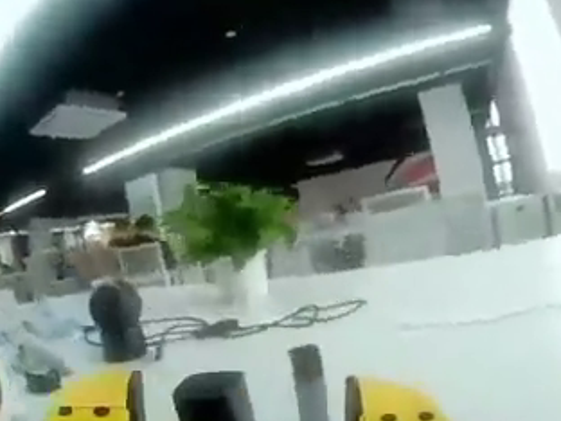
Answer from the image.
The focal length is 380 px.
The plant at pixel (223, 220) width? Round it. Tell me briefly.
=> Somewhere near 18 centimetres.
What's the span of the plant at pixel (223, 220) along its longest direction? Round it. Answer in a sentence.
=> It comes to about 34 centimetres.
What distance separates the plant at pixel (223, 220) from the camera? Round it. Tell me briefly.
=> Roughly 92 centimetres from the viewpoint.
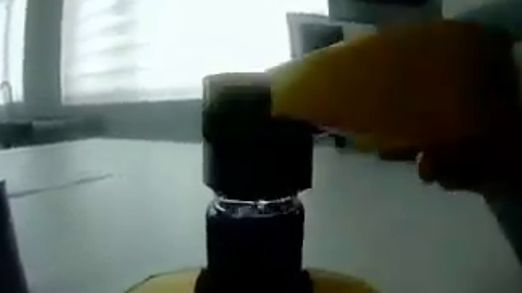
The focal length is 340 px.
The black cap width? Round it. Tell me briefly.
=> Somewhere near 3 centimetres.
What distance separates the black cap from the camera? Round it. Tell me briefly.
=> Roughly 10 centimetres from the viewpoint.
